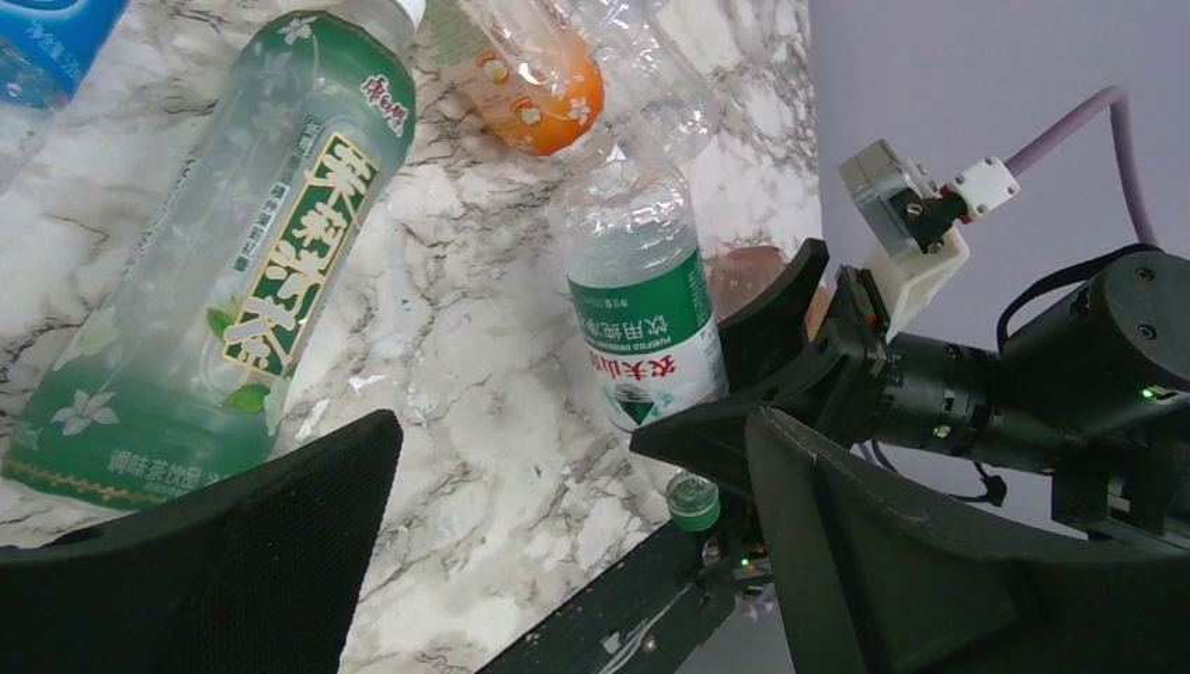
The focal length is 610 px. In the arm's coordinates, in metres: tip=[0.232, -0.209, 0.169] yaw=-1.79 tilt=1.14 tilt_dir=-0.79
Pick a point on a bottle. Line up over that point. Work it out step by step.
Bottle: at (150, 414)
Where the gripper would land: (283, 388)
Offset right in the image ≈ -0.062 m
Offset up in the image ≈ -0.001 m
Image right, in the arm's axes = (cos(yaw), sin(yaw)) = (cos(-1.79), sin(-1.79)) = (-0.217, -0.976)
Image up, in the arm's axes = (-sin(yaw), cos(yaw)) = (0.976, -0.217)
Move = offset right · image right + offset up · image up = -0.062 · (-0.217, -0.976) + (-0.001) · (0.976, -0.217) = (0.012, 0.061) m
Target = tip + move = (0.232, -0.209) + (0.012, 0.061) = (0.244, -0.148) m
Length of the move = √(0.012² + 0.061²) = 0.062 m
Lined up before the move (within 0.02 m)? 0.062 ≥ 0.02, so no
